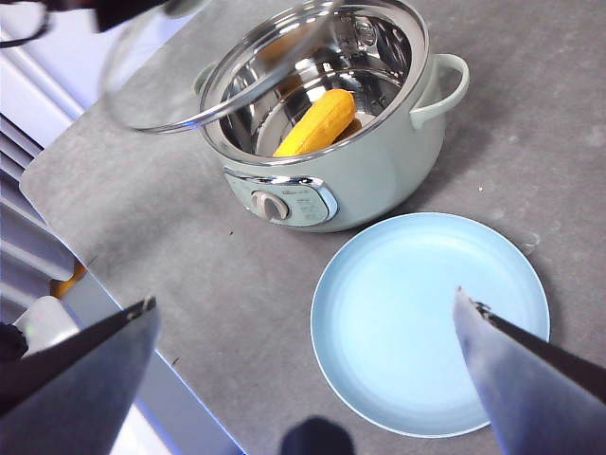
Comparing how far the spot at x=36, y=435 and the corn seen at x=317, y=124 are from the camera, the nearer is the spot at x=36, y=435.
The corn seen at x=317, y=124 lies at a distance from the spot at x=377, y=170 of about 10.3 centimeters.
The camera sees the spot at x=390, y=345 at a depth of 37.9 centimeters.
